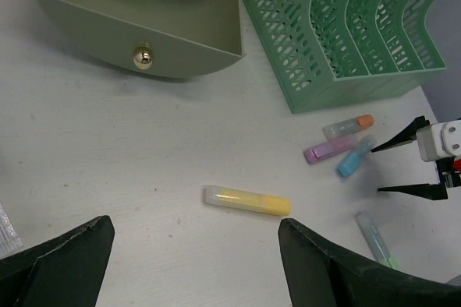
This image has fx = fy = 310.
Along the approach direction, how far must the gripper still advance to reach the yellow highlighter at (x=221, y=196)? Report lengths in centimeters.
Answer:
14.8 cm.
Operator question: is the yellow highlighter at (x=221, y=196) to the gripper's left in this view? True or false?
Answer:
False.
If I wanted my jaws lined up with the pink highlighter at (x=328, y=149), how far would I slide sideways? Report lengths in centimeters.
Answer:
Right: 19.4 cm.
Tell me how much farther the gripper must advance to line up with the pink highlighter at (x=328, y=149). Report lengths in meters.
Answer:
0.267 m.
